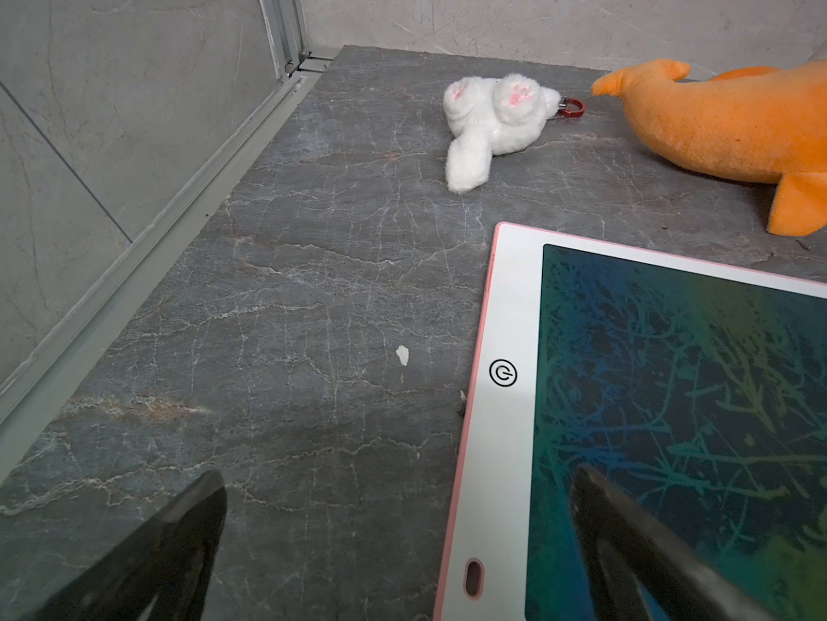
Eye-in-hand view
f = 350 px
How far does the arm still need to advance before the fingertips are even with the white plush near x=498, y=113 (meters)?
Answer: approx. 0.198 m
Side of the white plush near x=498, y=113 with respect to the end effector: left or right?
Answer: right
